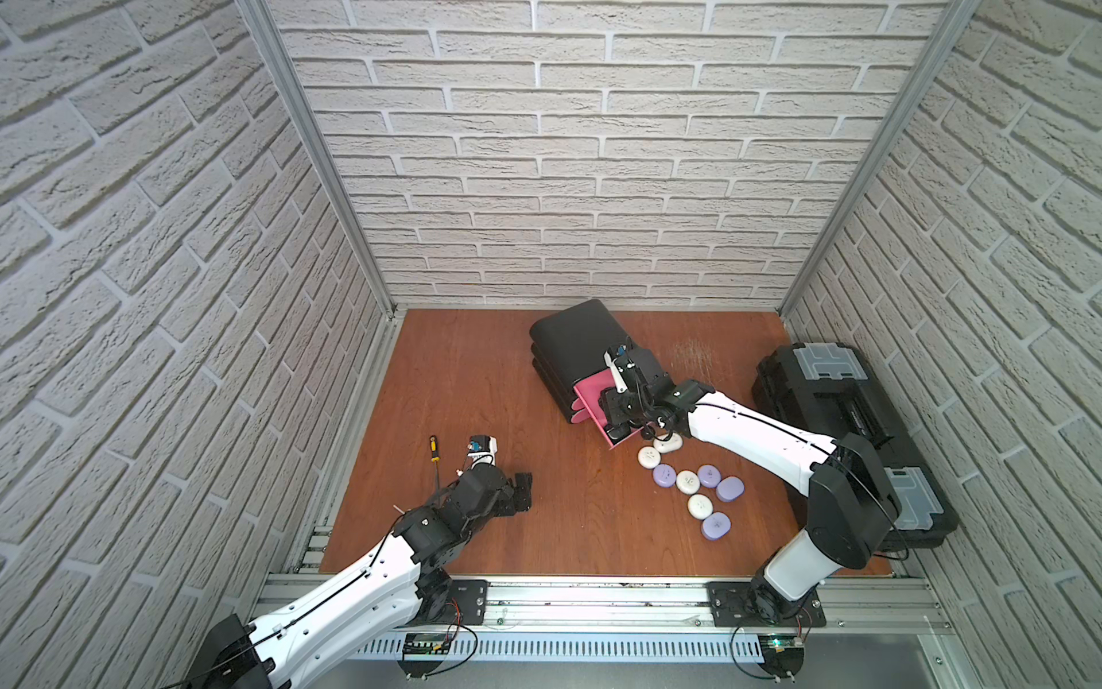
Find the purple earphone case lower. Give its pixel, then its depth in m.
(716, 525), 0.826 m
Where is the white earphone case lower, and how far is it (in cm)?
(699, 506), 85.3 cm
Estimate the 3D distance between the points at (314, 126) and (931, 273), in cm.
123.6
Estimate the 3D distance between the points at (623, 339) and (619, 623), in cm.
55.4
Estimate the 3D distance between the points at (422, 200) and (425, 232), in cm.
9.1
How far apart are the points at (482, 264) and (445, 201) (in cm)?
20.0
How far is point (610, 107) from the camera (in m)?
0.840
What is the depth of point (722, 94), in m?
0.823
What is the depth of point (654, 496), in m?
0.884
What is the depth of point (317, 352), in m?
0.921
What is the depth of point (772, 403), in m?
0.908
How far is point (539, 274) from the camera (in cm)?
117.9
